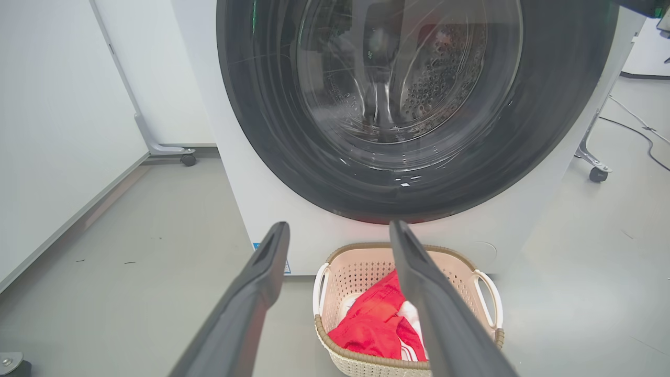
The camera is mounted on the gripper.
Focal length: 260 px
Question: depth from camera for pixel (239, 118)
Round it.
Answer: Estimated at 14 inches.

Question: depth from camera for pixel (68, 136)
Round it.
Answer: Estimated at 28 inches.

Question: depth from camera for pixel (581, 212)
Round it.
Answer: Estimated at 31 inches.

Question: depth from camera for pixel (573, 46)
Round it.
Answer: Estimated at 11 inches.

